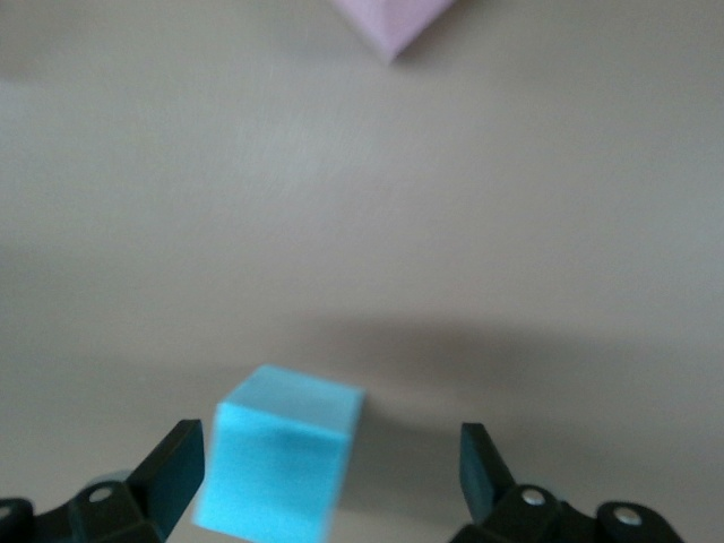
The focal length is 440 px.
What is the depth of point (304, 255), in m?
0.253
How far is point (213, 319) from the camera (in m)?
0.260
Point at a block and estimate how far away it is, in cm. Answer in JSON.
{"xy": [283, 440], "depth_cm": 19.5}
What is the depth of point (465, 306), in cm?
24.7
